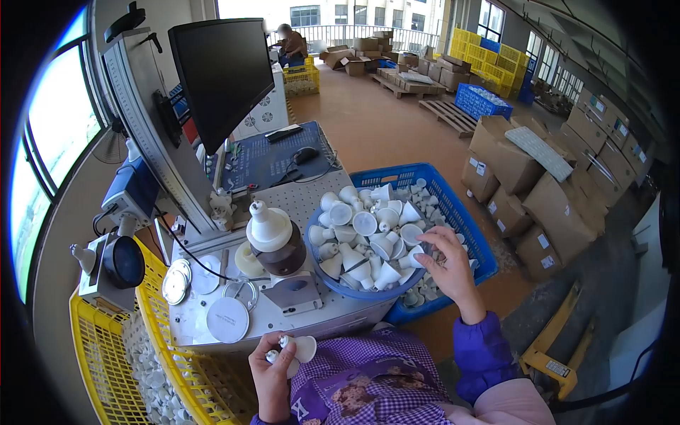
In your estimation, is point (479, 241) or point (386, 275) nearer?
point (386, 275)

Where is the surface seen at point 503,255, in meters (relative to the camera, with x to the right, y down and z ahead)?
(1.359, 0.335, 1.490)

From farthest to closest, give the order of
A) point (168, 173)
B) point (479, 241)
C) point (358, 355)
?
point (479, 241)
point (358, 355)
point (168, 173)

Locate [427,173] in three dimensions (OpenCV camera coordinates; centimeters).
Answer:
(40.4, -21.7, 100.2)

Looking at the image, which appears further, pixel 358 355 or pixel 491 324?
pixel 358 355

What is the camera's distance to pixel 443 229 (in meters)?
0.358

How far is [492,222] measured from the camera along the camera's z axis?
1.663 metres

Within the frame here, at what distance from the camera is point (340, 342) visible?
66.1 cm

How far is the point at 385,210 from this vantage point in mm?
444

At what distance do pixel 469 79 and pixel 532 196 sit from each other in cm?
500.2

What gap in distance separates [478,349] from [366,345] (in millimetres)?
416

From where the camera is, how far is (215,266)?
52.1 cm

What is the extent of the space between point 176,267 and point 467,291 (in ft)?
2.454

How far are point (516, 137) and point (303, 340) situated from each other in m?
1.817

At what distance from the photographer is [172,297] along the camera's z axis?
0.452 m

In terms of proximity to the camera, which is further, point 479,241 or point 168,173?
point 479,241

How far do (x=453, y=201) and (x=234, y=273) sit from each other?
0.895 metres

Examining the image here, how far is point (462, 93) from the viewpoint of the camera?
3103 millimetres

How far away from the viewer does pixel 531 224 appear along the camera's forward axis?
3.996 feet

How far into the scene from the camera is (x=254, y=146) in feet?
2.985

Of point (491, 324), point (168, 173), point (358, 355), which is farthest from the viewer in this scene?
point (358, 355)

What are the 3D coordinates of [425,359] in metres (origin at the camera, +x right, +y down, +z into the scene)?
(0.228, 0.407, 0.492)

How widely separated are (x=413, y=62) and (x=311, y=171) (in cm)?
693.9
